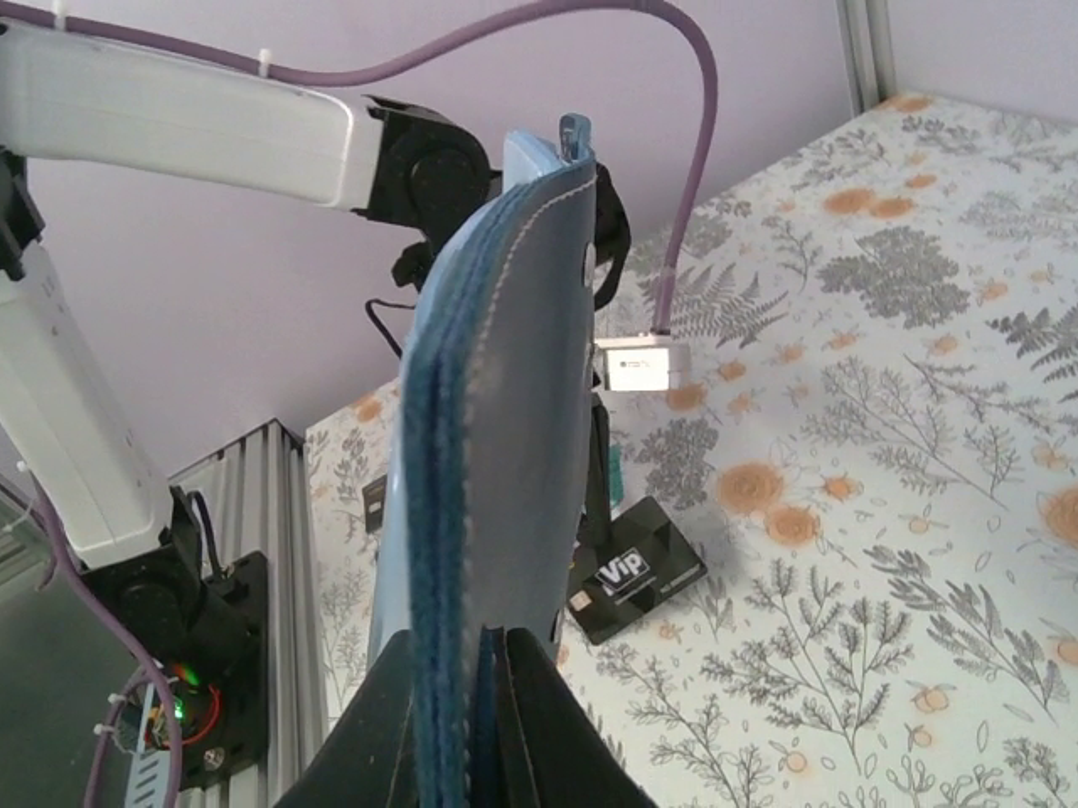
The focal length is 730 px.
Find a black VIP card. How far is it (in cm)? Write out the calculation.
Position in the image: (640, 568)
Endpoints: (606, 542), (652, 610)
Size in pixels = √((652 − 606)² + (610 − 542)²) = 82 px
Real size ≈ 4.7 cm
Distance from the camera = focal length × real size ÷ size in pixels = 730 × 4.7 ÷ 82 = 41.8 cm
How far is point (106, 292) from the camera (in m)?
0.701
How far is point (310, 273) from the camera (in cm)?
73.3
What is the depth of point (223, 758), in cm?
48.4
